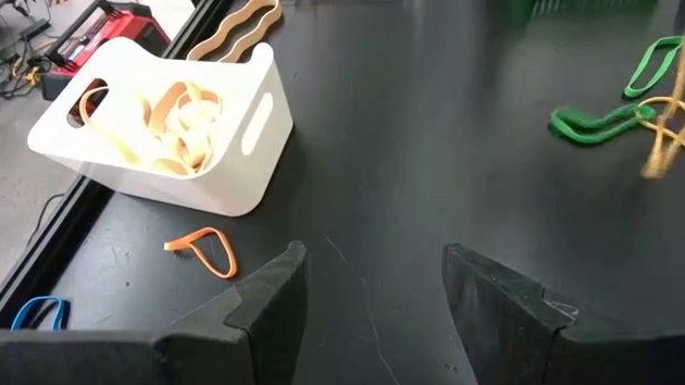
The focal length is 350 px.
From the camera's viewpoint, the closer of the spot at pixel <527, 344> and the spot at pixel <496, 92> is the spot at pixel <527, 344>.
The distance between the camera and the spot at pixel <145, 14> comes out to 1514 millimetres.
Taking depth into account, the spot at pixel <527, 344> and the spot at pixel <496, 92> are 310 millimetres apart.
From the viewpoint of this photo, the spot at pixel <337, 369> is 241 millimetres away.
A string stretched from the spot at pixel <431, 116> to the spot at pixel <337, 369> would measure 228 millimetres.
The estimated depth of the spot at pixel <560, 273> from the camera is 241 millimetres.
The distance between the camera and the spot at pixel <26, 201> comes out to 1611 millimetres.
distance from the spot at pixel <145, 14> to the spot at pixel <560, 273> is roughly 1816 millimetres
